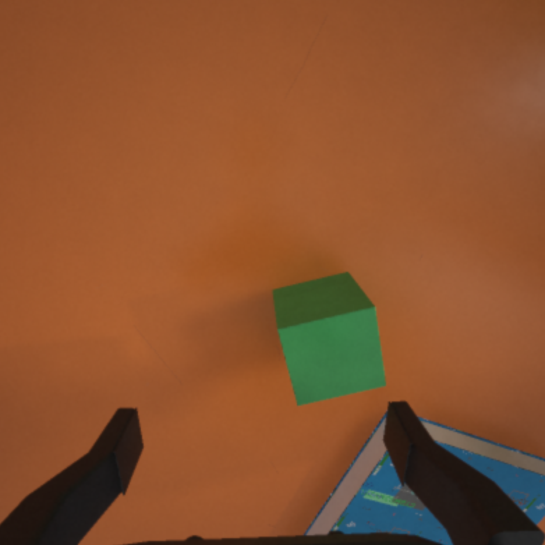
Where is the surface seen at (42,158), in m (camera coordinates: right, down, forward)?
(-0.123, -0.061, 0.171)

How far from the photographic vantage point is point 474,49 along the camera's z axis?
6.42 inches

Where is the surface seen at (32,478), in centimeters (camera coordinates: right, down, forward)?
(-18.3, 15.7, 25.1)

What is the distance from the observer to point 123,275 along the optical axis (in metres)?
0.197

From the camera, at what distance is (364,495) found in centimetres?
24.6

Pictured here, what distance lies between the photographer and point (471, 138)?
0.179 metres

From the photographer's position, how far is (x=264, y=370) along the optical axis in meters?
0.227

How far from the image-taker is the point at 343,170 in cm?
18.1

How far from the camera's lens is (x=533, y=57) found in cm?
16.6

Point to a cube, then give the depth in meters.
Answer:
(329, 338), 0.163 meters

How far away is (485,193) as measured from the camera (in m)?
0.190
